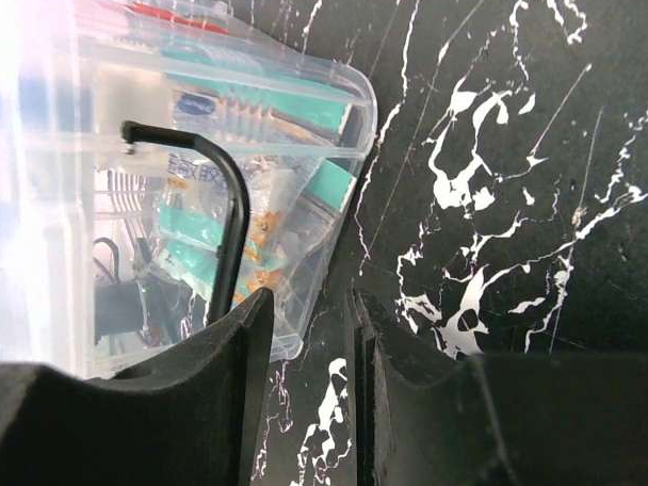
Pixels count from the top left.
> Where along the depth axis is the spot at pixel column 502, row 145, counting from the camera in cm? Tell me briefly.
It's 12.8 cm away.
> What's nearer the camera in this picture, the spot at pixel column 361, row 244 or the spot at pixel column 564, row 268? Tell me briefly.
Closer: the spot at pixel column 564, row 268
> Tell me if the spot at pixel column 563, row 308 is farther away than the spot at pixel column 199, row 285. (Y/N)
N
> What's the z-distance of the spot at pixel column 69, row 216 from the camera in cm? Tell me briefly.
Close to 11.4 cm.
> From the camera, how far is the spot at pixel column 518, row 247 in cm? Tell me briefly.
Its depth is about 12.6 cm.
